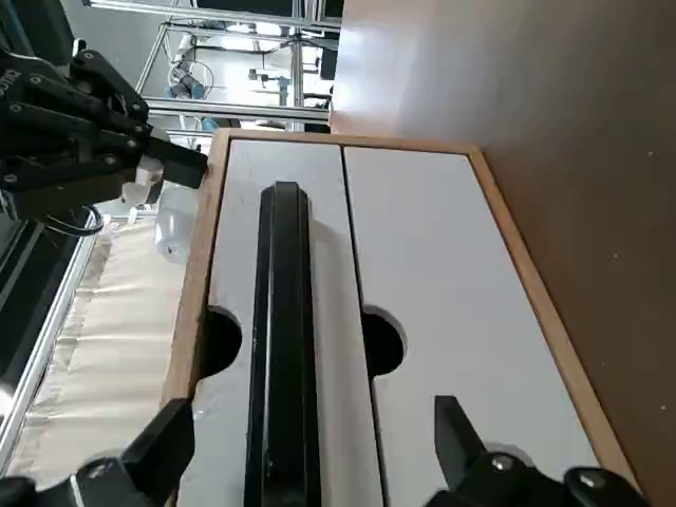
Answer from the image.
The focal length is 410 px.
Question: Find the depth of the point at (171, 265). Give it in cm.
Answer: Seen from the camera, the point at (171, 265) lies at a depth of 169.7 cm.

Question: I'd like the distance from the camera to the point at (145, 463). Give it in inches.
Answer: From the lens, the point at (145, 463) is about 4.2 in away.

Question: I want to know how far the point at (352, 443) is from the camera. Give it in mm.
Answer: The distance between the lens and the point at (352, 443) is 176 mm.

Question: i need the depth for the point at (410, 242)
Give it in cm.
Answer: In camera coordinates, the point at (410, 242) has a depth of 25.8 cm.

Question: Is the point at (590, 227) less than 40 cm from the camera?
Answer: yep

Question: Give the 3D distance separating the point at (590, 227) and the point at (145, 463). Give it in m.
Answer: Measured point to point, the point at (590, 227) and the point at (145, 463) are 0.223 m apart.

